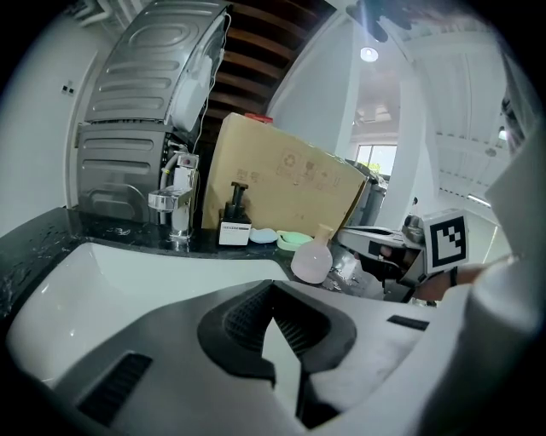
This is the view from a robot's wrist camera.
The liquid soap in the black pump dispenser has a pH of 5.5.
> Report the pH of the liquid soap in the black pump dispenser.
The liquid soap has a pH of 5.5.
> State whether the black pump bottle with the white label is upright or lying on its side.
The pump bottle is standing upright.
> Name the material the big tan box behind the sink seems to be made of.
Cardboard
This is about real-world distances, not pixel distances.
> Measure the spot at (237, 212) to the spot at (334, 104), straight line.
90.9 centimeters
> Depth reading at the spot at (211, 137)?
179.3 centimeters
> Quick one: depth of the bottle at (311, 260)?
22.8 centimeters
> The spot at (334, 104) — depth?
60.5 centimeters
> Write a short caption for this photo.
Gripper beside a white sink on a dark counter
